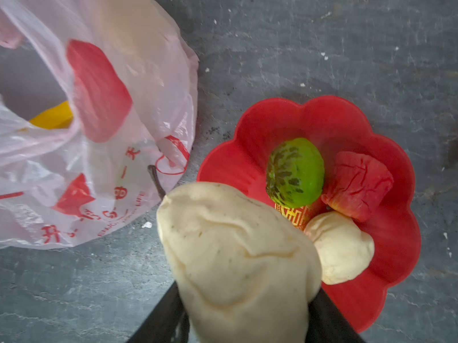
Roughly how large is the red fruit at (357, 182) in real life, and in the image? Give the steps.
Actual span ≈ 6.5 cm
Opposite edges: (342, 213), (371, 156)
Span in the image = sqrt((371 - 342)^2 + (213 - 156)^2) = 64 px
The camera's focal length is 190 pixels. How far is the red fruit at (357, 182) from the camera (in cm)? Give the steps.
Depth = focal length * actual span / span in the image = 190 * 6.5 / 64 = 19.3 cm
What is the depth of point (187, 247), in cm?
8.3
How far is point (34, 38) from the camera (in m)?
0.10
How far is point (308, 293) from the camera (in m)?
0.08
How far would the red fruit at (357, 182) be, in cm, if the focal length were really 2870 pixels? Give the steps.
Depth = focal length * actual span / span in the image = 2870 * 6.5 / 64 = 291.5 cm
